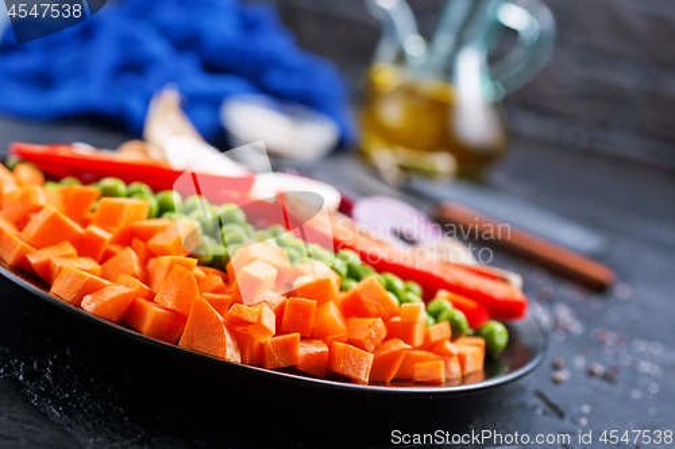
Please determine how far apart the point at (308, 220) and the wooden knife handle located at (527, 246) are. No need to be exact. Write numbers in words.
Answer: One hundred seventy-three millimetres.
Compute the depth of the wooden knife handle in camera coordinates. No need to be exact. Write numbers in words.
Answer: Four hundred forty-two millimetres.
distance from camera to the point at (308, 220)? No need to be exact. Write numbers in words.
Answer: Three hundred four millimetres.
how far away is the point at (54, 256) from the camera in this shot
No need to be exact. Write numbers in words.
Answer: Two hundred sixty-six millimetres.
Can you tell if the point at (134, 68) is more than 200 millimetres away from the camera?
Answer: Yes.
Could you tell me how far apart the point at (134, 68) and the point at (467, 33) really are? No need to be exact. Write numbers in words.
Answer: Two hundred one millimetres.
